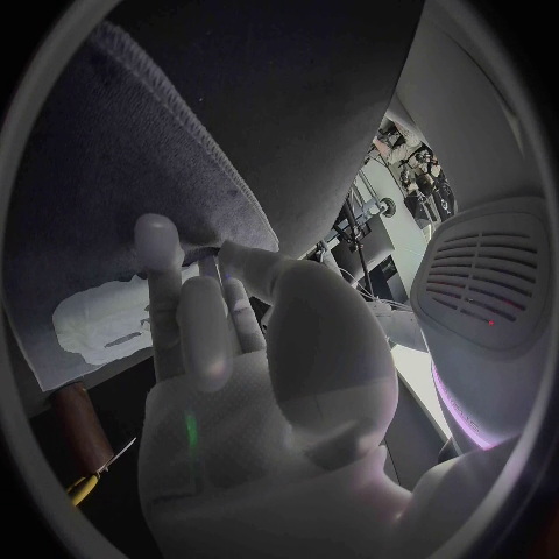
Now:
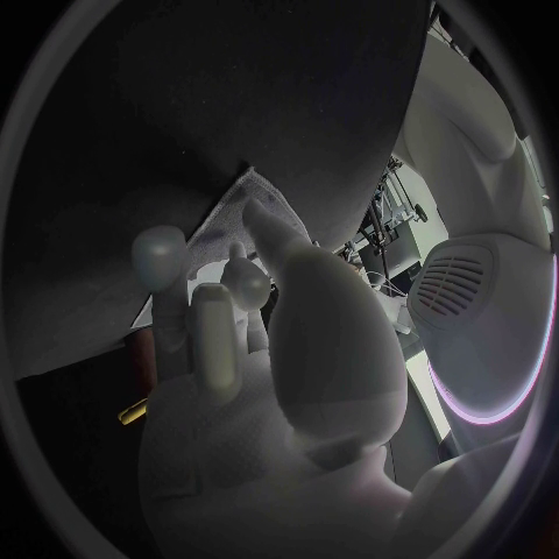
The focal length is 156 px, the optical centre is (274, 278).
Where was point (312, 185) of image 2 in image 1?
[275, 127]
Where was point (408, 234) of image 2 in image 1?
[380, 227]
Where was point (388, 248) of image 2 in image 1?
[363, 243]
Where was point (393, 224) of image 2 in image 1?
[363, 219]
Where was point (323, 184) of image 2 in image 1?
[293, 130]
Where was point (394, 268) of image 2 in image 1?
[369, 262]
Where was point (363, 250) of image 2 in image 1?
[336, 249]
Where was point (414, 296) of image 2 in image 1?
[420, 291]
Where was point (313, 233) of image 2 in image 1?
[283, 228]
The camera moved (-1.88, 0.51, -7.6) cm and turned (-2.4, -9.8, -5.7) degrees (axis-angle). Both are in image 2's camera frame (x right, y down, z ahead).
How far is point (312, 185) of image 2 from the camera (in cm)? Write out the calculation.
Match in image 1: (275, 127)
Lens distortion: too large to triangulate
Estimated depth ≈ 14.3 cm
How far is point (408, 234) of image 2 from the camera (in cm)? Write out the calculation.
Match in image 1: (380, 227)
Lens distortion: too large to triangulate
Estimated depth ≈ 98.7 cm
